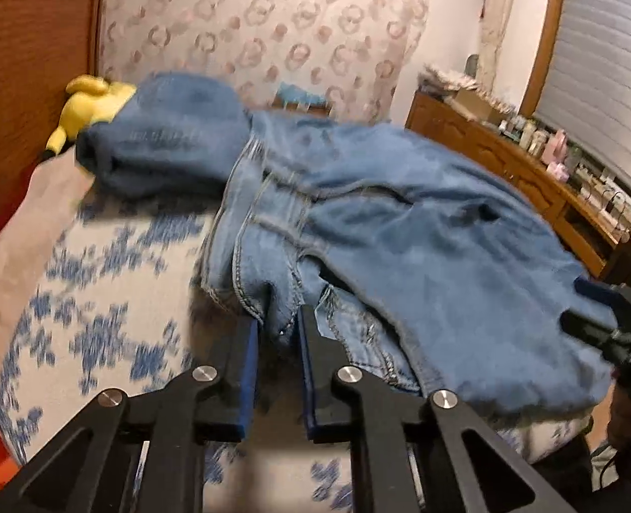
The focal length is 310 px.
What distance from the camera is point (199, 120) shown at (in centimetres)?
26.8

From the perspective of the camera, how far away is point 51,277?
0.150 m

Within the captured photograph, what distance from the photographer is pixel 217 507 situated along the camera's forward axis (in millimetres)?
97

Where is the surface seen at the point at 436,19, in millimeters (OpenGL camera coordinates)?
(937, 1669, -1678)

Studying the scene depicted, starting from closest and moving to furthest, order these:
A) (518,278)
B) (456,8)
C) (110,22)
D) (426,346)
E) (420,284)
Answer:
(426,346) < (420,284) < (518,278) < (110,22) < (456,8)

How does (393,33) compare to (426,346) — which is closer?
(426,346)

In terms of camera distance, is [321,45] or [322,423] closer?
[322,423]

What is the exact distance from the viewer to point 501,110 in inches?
61.36

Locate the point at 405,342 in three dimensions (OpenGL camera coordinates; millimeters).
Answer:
(50, -47, -164)

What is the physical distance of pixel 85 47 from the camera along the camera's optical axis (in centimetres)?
67.6

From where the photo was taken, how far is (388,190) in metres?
0.291

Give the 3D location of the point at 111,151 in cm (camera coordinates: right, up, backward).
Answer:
(-14.7, 7.6, -18.4)

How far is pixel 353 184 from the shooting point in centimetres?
28.7

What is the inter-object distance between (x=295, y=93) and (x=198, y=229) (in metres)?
1.879

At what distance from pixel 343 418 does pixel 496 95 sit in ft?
7.902

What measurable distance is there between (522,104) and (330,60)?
1.321 metres

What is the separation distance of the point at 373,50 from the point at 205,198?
2.084 m

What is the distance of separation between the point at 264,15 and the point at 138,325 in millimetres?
2020

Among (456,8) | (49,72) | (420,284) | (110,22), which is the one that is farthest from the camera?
(456,8)

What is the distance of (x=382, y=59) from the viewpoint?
182.3 centimetres

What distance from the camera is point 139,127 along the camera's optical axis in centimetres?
20.8

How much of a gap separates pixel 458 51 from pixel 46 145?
8.486ft

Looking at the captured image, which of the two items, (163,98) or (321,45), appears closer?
(163,98)
